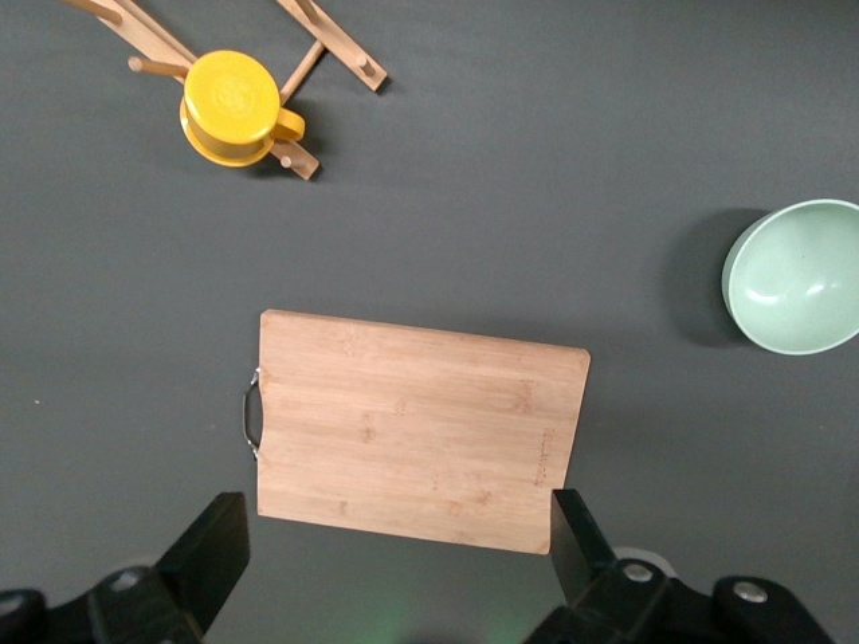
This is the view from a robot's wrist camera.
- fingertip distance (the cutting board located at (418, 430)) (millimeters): 384
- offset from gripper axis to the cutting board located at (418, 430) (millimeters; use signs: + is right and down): [-6, 78]
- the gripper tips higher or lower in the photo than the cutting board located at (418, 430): lower
